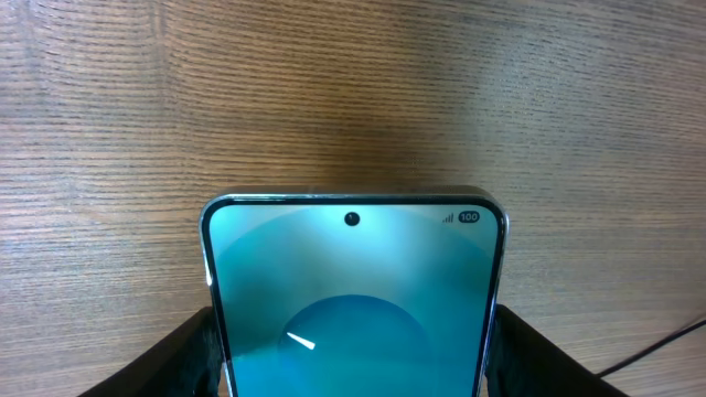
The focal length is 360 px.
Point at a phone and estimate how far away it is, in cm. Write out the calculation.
Pixel: (354, 274)
Opposite edges: (211, 292), (495, 292)
Apparent size = 495 − 211 = 284 px
Physical size ≈ 7.0 cm
Distance from the camera = focal length × physical size / apparent size = 360 × 7.0 / 284 = 8.9 cm
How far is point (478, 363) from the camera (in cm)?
9.4
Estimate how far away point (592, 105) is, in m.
0.171
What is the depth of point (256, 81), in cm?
13.0
